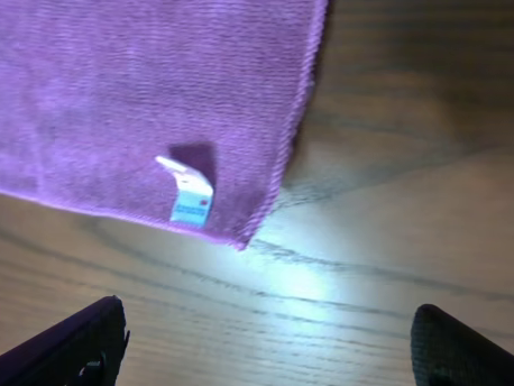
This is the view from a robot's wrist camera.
fingers to the cloth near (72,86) how far
Give it in mm. Tell me briefly. -> 157 mm away.
